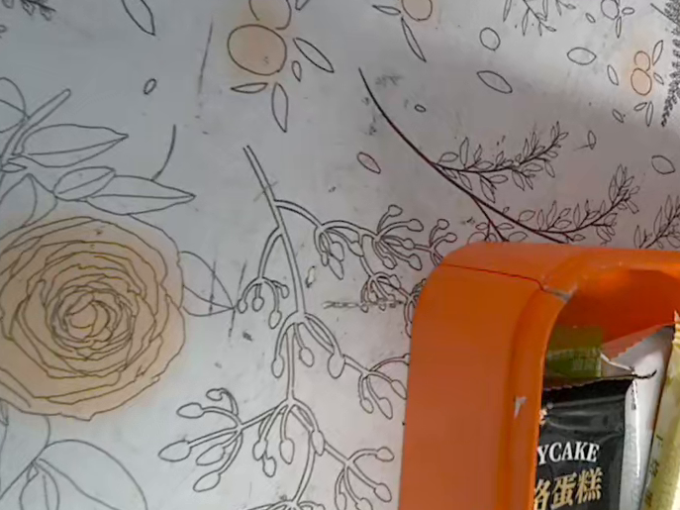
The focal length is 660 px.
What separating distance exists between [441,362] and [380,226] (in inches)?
1.51

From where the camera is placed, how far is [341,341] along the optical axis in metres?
0.18

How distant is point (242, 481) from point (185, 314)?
3.9cm

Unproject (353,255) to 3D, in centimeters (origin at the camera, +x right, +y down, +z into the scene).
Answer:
(0.5, 0.0, 17.8)

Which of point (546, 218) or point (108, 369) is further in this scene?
point (546, 218)

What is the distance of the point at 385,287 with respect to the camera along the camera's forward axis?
0.593 ft

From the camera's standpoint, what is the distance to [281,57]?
0.17 meters

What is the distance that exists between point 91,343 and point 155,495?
0.114 feet

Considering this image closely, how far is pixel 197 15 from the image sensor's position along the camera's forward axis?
165mm

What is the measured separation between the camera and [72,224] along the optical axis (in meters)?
0.16

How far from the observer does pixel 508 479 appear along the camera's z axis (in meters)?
0.13

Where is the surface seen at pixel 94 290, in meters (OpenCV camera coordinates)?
(-0.048, 0.006, 0.163)

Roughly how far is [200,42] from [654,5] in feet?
0.46

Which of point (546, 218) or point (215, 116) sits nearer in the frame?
point (215, 116)

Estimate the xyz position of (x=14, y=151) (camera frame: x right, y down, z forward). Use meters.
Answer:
(-0.061, -0.020, 0.158)

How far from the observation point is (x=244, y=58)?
0.17 m

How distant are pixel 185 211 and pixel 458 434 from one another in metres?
0.08

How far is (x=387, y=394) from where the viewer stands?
0.18 m

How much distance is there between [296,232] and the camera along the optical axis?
174 millimetres

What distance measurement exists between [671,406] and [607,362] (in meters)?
0.02
